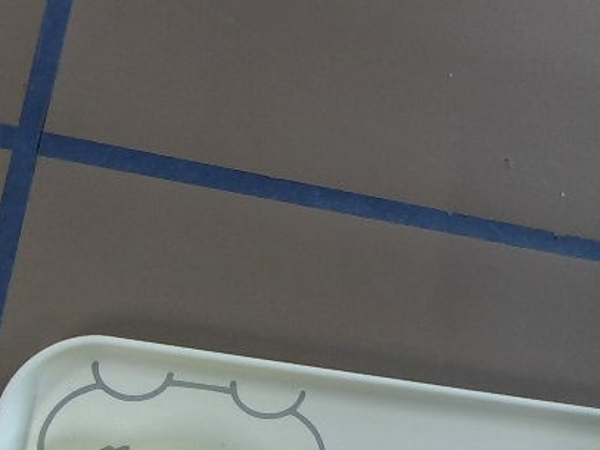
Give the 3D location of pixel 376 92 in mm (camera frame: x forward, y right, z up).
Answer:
(308, 35, 60)

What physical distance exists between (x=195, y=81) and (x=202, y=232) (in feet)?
0.212

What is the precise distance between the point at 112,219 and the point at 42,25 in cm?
8.5

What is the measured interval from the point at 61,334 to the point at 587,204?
241 mm

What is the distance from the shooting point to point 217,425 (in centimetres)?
28.3

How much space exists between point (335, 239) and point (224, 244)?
4.8 cm

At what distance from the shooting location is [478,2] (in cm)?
31.9

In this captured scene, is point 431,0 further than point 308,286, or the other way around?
point 431,0

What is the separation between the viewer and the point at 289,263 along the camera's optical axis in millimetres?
295

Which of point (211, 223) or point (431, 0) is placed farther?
point (431, 0)

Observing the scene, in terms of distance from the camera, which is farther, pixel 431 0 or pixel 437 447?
pixel 431 0

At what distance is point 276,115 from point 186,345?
10.5 cm

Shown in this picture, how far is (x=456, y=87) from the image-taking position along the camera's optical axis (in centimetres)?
31.4

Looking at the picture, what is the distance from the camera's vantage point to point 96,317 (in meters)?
0.282

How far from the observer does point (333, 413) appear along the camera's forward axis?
29.0 cm

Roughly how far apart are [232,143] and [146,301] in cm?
7.5

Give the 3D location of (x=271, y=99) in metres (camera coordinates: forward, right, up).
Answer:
(0.301, -0.012, 0.055)

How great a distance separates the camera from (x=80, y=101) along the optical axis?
0.289m

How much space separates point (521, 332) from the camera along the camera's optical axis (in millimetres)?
308

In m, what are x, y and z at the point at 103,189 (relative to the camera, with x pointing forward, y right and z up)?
(0.287, -0.080, 0.015)

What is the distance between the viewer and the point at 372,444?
0.291 m
